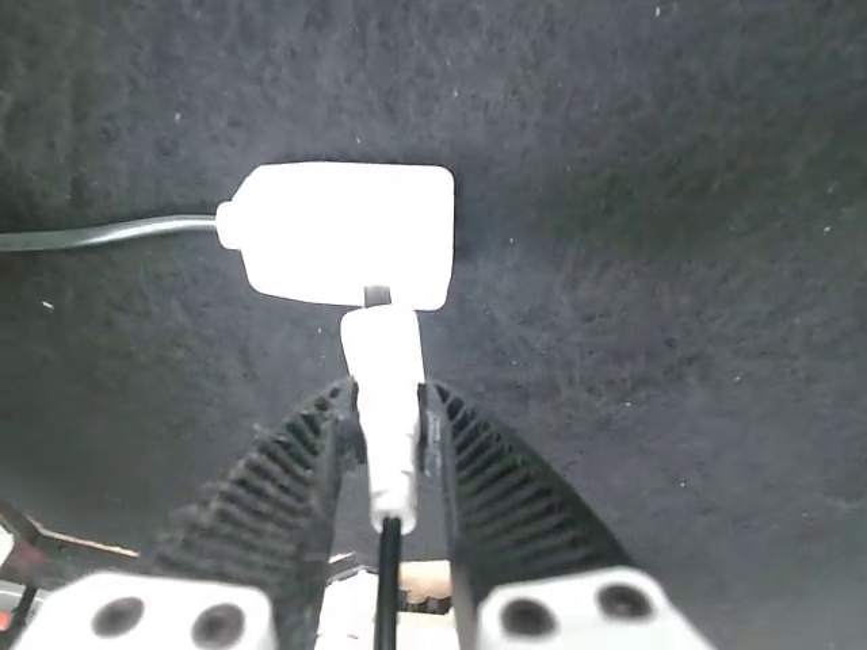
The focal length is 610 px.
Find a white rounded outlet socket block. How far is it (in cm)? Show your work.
Position in the image: (323, 230)
Edges: (218, 230), (453, 238)
Apparent size = sqrt((453 - 218)^2 + (238 - 230)^2) = 235 px
Real size: about 5.5 cm
Distance = focal length * real size / apparent size = 610 * 5.5 / 235 = 14.3 cm
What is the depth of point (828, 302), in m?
0.16
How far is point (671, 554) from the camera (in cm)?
24.0
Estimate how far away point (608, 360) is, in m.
0.18
